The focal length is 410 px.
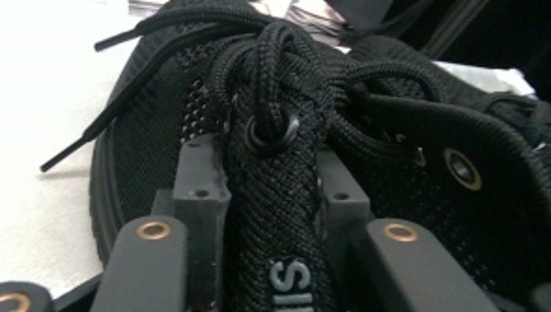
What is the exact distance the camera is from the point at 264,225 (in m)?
0.084

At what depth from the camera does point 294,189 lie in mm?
86

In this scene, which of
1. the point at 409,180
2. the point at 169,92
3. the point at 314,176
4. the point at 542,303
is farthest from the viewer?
the point at 169,92

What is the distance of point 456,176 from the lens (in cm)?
10.7

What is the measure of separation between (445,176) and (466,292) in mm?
50

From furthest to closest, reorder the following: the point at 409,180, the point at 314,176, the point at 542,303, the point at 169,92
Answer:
1. the point at 169,92
2. the point at 409,180
3. the point at 314,176
4. the point at 542,303

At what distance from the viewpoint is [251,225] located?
0.084m

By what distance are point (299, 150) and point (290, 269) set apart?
0.087 ft

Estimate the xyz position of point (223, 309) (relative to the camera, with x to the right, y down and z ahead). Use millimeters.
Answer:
(-11, 32, 82)

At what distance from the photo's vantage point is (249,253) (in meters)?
0.082

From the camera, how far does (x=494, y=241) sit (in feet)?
0.336

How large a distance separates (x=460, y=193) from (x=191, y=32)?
0.095 metres

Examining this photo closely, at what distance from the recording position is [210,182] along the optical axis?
0.087m

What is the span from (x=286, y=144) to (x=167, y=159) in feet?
0.174

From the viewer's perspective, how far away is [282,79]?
0.313 feet

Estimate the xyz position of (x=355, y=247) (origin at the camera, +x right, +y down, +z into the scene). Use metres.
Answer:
(0.015, 0.018, 0.080)

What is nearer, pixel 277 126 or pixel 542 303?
pixel 542 303

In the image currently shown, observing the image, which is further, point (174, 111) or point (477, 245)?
point (174, 111)

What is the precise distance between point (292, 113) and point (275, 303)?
0.136 feet

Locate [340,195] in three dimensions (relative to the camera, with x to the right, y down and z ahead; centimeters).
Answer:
(1.3, 0.8, 8.7)

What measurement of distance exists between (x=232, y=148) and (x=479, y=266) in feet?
0.222

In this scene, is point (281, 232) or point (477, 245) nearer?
point (281, 232)

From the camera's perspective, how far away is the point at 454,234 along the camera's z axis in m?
0.109
